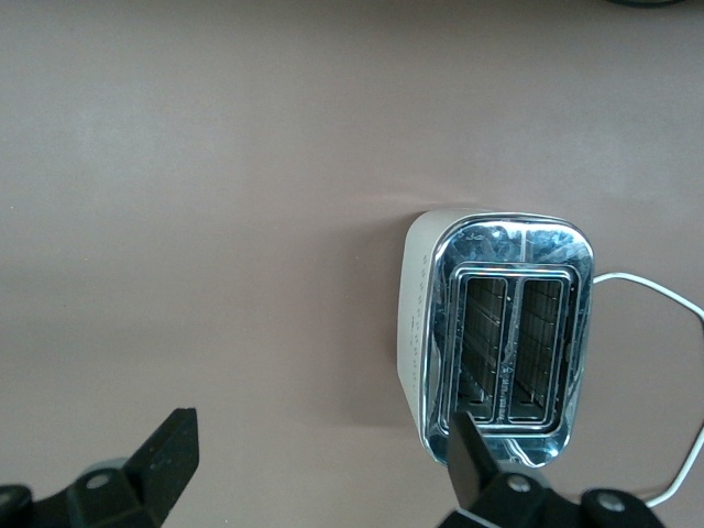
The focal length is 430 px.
1. How much distance lies between the spot at pixel 549,177 and the spot at pixel 130,175, point to point? Answer in inches. A rough figure will do.
21 inches
2. If you measured straight from the spot at pixel 30,153 to the spot at pixel 628,272 with a ruler, what would you get? Answer in inches. A rough figure will do.
31 inches
3. What's the depth to the spot at pixel 130,175? Answer in inches. A rough figure will do.
21 inches
4. How far off is the spot at pixel 628,272 from whoever took this picture? Answer in inches. A rough figure will do.
23 inches
5. What is the distance between the camera and the spot at pixel 549,177? Answer in inches. A rough figure will do.
22 inches
6. Can you tell how far the spot at pixel 641,408 is from the camera? Answer in inches. A rough figure will do.
24 inches
